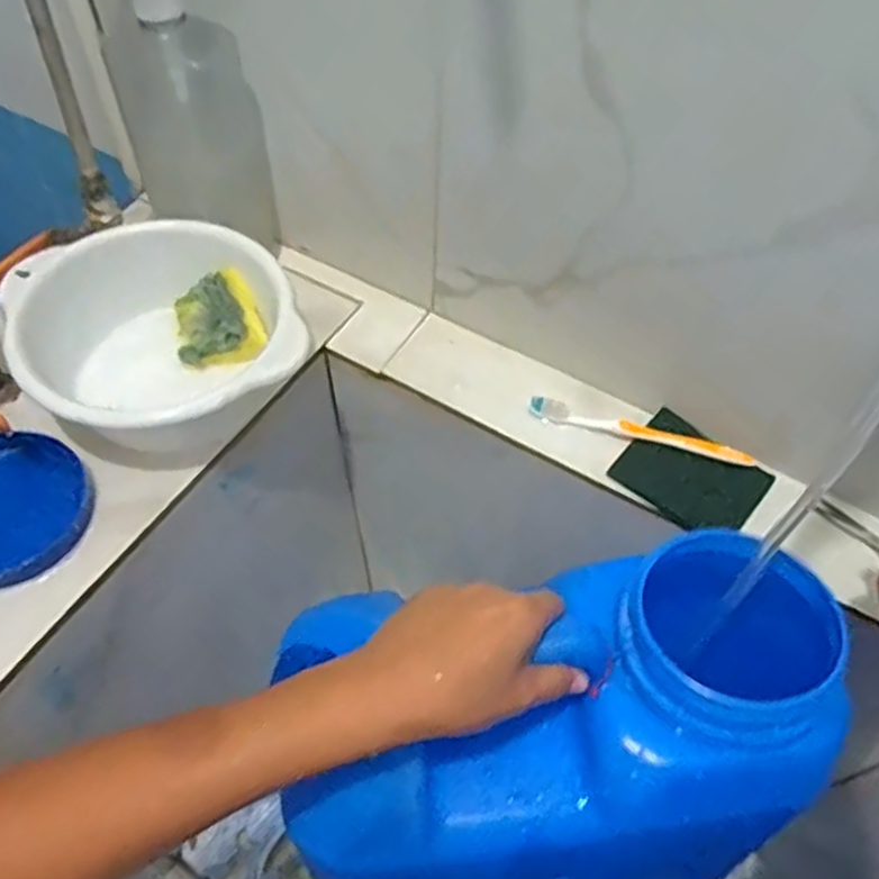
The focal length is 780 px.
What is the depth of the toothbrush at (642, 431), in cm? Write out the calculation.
Opposite edges: (528, 405), (757, 465)
Real size across the view: about 18.8 cm
Size in the image = sqrt((757 - 528)^2 + (465 - 405)^2) = 237 px
Distance from the camera = focal length * real size / size in the image = 780 * 18.8 / 237 = 61.9 cm
